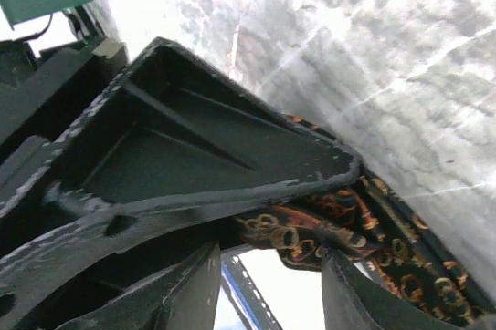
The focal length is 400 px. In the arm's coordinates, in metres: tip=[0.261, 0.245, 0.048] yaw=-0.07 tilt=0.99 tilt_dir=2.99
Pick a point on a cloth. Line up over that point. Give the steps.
Cloth: at (356, 219)
Spot straight below the gripper: (349, 209)
Offset right in the picture ≈ 0.014 m
Offset up in the picture ≈ 0.014 m (measured in the arm's xy plane; from this camera angle, the point appears below the landing spot)
Picture right, in the arm's axes = (cos(yaw), sin(yaw)) = (cos(-0.07), sin(-0.07)) = (0.998, -0.070)
Picture up, in the arm's axes = (-sin(yaw), cos(yaw)) = (0.070, 0.998)
Move = offset right × picture right + offset up × picture up = 0.014 × (0.998, -0.070) + 0.014 × (0.070, 0.998) = (0.015, 0.013) m
New position = tip + move = (0.261, 0.245) + (0.015, 0.013) = (0.276, 0.258) m
Distance to move = √(0.015² + 0.013²) = 0.01985 m
Lined up to begin with (within 0.02 m)? 0.01985 < 0.02, so yes
